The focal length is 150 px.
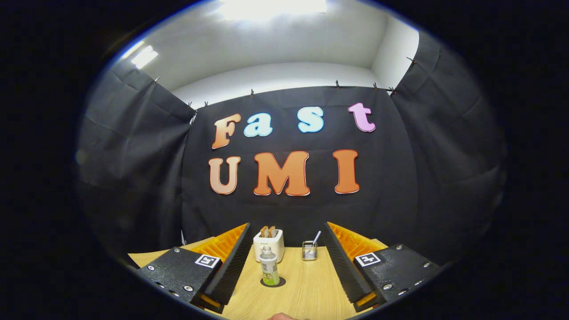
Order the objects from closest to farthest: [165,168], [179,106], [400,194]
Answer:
[400,194] → [165,168] → [179,106]

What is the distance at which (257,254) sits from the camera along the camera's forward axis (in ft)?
1.726

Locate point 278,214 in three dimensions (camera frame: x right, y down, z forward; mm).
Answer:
(-55, 325, 804)

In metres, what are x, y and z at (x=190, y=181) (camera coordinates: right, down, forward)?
(-0.826, 0.149, 1.026)

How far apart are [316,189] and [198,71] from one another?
2.948m

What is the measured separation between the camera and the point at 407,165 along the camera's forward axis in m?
0.724

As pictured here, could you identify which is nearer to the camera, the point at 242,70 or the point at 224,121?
the point at 224,121

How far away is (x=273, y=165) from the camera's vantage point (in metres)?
0.879

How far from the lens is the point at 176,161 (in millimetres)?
1031

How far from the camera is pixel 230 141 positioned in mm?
1052

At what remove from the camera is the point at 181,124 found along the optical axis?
1.151m

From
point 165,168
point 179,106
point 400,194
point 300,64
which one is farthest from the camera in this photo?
point 300,64

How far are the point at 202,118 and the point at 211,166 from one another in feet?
2.275

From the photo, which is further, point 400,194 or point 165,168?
point 165,168

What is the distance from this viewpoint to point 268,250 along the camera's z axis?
353mm

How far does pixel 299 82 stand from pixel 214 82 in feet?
4.815

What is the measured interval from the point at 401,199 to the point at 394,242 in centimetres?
33.9

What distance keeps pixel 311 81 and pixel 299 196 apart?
1786mm

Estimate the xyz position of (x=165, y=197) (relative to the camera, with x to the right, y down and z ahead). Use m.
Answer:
(-0.995, 0.292, 0.839)

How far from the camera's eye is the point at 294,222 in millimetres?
776

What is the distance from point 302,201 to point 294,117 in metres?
0.656

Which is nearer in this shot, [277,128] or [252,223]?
[252,223]

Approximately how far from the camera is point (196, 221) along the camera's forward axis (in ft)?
3.019
